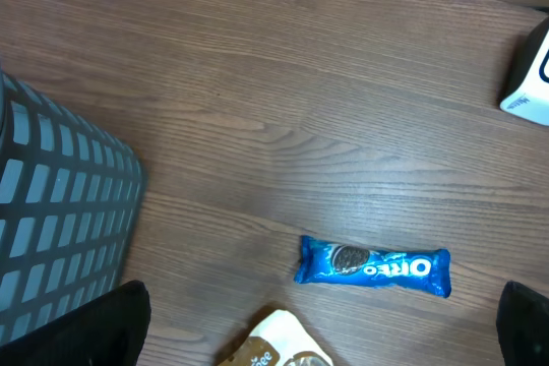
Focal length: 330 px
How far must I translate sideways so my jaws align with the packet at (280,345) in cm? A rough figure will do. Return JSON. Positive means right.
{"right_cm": -5}
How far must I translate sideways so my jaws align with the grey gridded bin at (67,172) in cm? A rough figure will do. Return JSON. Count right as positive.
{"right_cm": -18}
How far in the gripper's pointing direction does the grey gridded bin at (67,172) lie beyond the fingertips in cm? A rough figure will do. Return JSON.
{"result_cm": 15}
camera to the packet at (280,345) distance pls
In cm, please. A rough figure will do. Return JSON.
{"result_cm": 40}
